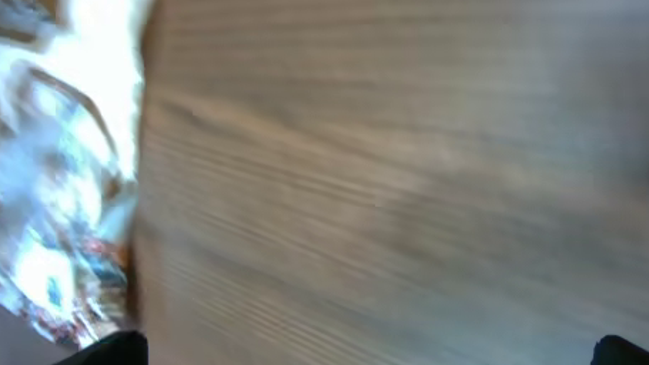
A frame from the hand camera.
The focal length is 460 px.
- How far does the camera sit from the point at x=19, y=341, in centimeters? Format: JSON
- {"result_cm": 37.3}
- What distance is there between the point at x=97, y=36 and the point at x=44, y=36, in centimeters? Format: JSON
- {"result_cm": 3.3}
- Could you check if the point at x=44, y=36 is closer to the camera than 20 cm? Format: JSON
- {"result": false}
